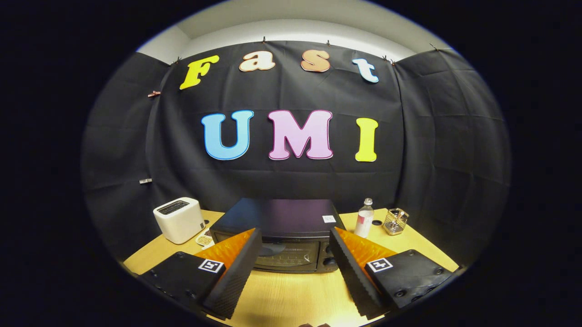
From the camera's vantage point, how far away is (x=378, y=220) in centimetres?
61.5

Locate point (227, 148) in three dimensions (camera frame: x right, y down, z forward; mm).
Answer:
(-387, -139, 782)

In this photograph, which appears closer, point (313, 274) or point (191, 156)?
point (313, 274)

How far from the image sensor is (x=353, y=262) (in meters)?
0.07

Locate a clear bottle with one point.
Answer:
(364, 218)

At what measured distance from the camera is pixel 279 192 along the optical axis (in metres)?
0.84

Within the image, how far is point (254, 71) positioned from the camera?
0.73 m

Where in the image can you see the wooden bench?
(291,294)

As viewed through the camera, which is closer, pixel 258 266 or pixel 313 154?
pixel 258 266

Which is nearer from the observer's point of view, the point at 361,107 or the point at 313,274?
the point at 313,274

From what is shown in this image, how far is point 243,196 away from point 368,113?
995 millimetres

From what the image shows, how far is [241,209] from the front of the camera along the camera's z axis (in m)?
0.43

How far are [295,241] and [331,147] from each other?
26.63 inches

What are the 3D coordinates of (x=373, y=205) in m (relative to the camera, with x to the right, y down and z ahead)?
(0.548, 0.293, 0.916)

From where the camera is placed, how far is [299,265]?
30.9 centimetres

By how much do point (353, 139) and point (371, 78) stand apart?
24.47 inches

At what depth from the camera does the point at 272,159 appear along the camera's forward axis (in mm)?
815

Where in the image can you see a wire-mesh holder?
(396, 220)

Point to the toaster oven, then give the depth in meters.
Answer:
[277, 233], 0.297 meters

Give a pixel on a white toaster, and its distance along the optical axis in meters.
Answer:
[179,219], 0.399 meters

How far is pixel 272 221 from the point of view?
0.35 meters

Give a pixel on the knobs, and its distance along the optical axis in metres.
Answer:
[328,262], 0.294 metres

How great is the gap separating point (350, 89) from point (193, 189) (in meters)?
1.26
